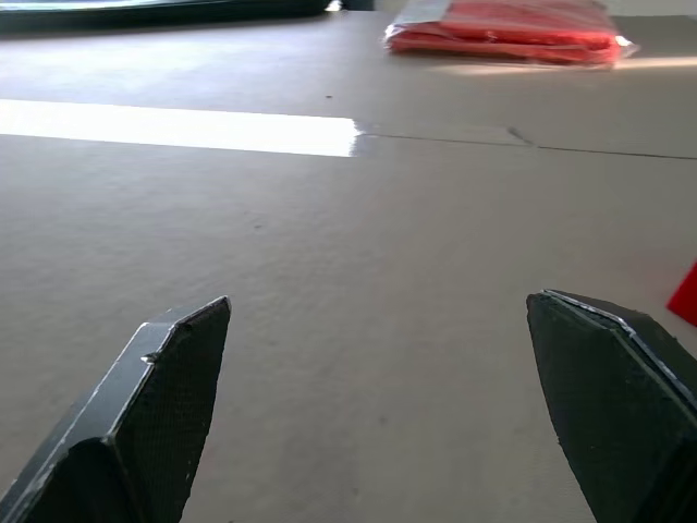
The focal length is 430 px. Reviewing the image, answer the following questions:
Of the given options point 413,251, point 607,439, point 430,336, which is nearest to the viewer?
point 607,439

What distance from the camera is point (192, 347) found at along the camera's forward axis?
7.9 cm

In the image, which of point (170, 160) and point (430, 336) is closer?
point (430, 336)

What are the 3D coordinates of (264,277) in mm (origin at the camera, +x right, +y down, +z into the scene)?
(-33, 6, 178)

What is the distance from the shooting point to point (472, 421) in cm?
12.5

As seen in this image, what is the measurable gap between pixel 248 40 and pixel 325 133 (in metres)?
0.269

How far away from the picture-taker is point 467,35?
39.9 centimetres

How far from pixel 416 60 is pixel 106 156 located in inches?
11.13

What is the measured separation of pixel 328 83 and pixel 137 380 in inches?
13.41

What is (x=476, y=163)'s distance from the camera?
0.802 feet

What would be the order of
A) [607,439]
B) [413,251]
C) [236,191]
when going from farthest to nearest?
[236,191], [413,251], [607,439]

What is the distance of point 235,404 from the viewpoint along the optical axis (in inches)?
5.21

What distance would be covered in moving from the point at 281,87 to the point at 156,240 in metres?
0.209

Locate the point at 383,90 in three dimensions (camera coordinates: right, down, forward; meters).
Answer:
(0.033, -0.138, 0.342)

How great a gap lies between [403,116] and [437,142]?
0.151 feet

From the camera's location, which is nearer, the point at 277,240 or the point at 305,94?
the point at 277,240

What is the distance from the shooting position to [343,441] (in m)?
0.123

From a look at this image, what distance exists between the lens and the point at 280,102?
327 mm

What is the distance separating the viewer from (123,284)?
177 mm

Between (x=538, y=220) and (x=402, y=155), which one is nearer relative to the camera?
(x=538, y=220)

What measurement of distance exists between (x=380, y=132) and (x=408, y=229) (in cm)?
11.0

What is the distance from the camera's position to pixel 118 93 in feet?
1.161

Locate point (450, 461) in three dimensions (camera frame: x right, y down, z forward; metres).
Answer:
(0.029, 0.054, 0.116)
